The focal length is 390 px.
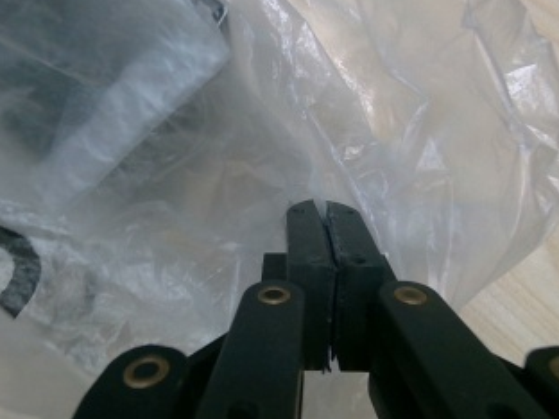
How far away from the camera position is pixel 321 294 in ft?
0.253

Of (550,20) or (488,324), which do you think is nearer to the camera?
(488,324)

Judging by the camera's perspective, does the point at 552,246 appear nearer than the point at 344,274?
No

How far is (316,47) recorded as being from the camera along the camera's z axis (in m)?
0.140

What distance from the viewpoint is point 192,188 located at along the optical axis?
0.130 m

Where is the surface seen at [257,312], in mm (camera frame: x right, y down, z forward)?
(-4, 18, 67)

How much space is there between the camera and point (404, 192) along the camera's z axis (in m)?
0.131

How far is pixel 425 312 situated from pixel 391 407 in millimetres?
18

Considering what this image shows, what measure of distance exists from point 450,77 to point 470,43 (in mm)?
17

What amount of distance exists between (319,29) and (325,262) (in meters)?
0.108

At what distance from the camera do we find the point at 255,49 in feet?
0.456

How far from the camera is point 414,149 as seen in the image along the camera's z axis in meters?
0.135

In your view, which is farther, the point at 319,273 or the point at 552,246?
the point at 552,246

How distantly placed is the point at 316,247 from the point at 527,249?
3.83 inches

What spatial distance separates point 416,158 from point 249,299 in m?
0.089

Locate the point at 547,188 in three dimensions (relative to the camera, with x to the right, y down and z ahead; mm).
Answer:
(99, -8, 141)

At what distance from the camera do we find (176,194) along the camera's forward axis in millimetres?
129

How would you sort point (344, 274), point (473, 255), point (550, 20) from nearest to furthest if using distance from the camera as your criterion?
point (344, 274), point (473, 255), point (550, 20)

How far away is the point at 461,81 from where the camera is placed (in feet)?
0.466

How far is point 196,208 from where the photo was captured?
0.129m

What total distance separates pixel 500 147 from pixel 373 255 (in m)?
0.085

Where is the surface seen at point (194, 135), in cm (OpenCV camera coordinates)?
(-2.9, -2.5, 13.2)

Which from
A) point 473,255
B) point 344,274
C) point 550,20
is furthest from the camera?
point 550,20
